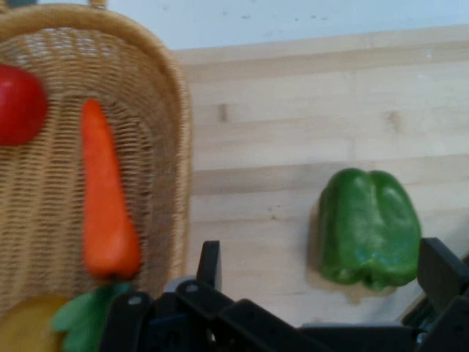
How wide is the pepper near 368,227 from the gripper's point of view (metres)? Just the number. 0.072
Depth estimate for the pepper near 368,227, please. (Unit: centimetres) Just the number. 30.5
